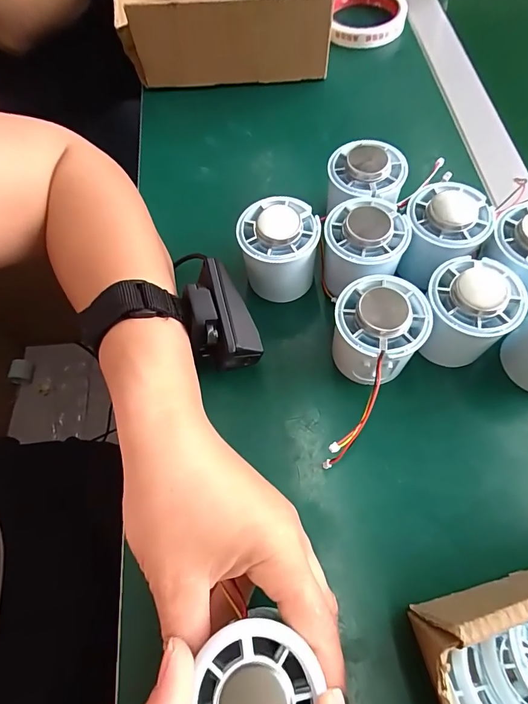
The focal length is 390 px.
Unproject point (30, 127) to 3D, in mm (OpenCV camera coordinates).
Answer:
(-156, -149, 268)

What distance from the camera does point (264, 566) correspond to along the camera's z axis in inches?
6.49

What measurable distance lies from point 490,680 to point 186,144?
433 mm

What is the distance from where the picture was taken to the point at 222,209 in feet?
1.246

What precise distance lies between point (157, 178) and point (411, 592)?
371mm

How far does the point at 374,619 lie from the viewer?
0.672 ft

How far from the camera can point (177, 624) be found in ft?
0.541

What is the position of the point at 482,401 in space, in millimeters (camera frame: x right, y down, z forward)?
(147, 33, 255)

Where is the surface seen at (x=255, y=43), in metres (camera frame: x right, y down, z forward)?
(-0.008, -0.295, 0.380)

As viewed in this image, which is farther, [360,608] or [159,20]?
[159,20]

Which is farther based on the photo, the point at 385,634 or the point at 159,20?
the point at 159,20

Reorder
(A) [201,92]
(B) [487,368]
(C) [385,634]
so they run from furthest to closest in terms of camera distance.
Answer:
(A) [201,92]
(B) [487,368]
(C) [385,634]

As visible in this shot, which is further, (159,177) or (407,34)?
(407,34)

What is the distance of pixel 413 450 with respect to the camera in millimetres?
244

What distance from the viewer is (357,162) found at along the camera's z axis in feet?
0.879

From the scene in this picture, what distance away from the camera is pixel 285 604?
0.163m

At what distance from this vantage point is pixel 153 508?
16.5cm

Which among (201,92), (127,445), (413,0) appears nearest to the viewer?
(127,445)

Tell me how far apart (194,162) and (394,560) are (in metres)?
0.354

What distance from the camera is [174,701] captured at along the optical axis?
0.471 ft

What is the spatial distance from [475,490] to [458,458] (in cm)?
2.1

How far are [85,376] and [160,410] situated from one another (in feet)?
3.217

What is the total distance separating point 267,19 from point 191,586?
0.443m
